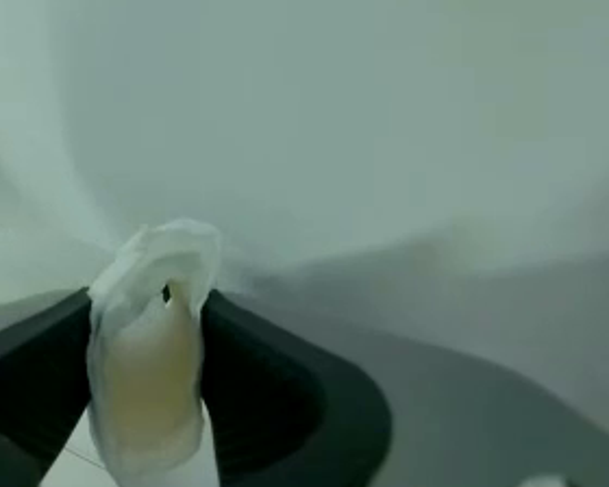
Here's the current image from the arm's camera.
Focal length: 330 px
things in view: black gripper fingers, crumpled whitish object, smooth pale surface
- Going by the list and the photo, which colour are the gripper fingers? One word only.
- Black
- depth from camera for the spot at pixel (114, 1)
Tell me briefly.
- 4.4 inches from the camera.
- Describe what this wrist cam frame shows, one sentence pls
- Two dark gripper fingers are pinching a crumpled, translucent whitish object with a yellowish middle, in front of a smooth, blurry grey-green surface.
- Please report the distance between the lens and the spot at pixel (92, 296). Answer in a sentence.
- The depth is 3.6 inches.
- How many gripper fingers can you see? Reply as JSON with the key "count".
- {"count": 2}
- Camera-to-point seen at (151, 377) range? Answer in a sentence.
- The camera is 4.0 inches from the point seen at (151, 377).
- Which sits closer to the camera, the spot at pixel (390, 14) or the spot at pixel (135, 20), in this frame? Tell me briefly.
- the spot at pixel (390, 14)
